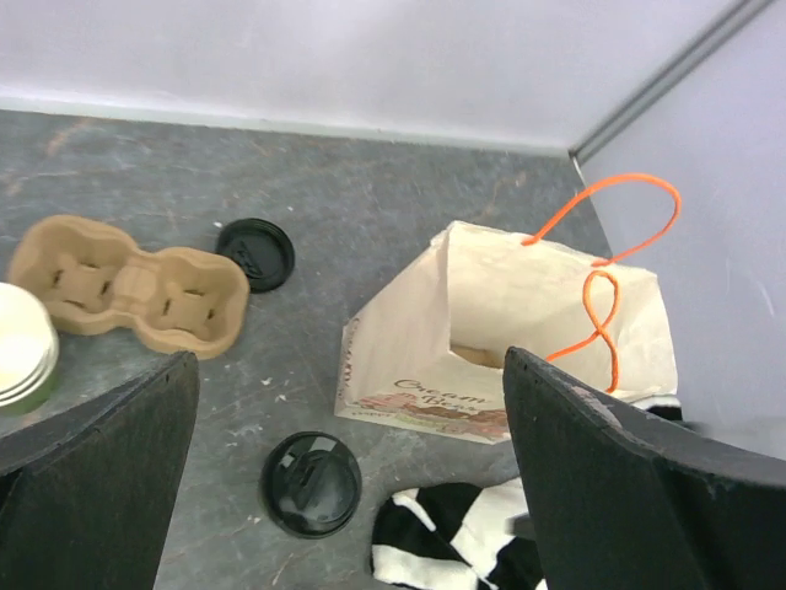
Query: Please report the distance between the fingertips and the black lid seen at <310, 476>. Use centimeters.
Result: About 33 centimeters from the black lid seen at <310, 476>.
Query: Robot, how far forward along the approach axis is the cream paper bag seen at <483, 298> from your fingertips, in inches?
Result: Around 11 inches forward.
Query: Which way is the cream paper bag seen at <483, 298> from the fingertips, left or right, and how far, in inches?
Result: Roughly 5 inches right for the cream paper bag seen at <483, 298>.
